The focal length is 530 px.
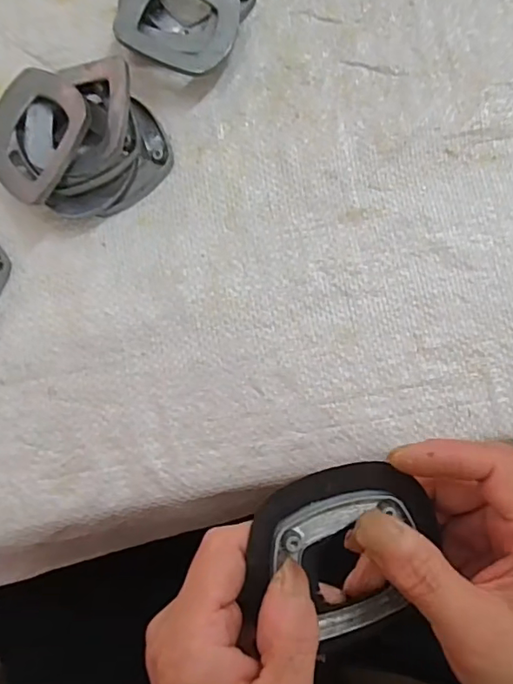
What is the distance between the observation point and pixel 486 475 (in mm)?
180

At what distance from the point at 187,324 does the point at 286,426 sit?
0.249ft

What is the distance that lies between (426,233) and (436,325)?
51 mm

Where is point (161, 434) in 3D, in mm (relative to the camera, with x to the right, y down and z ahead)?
(-49, 49, 274)

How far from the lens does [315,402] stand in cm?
27.1

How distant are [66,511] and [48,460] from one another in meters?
0.028

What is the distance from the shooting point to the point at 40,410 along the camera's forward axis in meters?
0.282

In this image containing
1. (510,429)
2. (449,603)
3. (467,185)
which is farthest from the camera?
(467,185)

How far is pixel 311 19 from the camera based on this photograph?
12.49 inches

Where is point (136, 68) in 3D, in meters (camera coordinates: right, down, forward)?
(-0.066, -0.150, 0.315)

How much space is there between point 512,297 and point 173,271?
0.182 meters

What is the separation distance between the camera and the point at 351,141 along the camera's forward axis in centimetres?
29.9

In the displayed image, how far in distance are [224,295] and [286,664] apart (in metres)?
0.181

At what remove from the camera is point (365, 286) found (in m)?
0.283

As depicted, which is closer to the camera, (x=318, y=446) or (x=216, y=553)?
(x=216, y=553)

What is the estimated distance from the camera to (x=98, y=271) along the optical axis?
0.294 m

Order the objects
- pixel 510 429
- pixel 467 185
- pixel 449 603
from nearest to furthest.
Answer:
pixel 449 603 → pixel 510 429 → pixel 467 185

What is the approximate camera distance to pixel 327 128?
11.91 inches

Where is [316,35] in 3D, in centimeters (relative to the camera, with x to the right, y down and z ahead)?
(3.5, -17.2, 31.5)

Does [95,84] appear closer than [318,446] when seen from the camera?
No

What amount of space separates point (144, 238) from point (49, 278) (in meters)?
0.054

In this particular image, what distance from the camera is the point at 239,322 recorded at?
0.933 ft

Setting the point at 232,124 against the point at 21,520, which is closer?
the point at 21,520
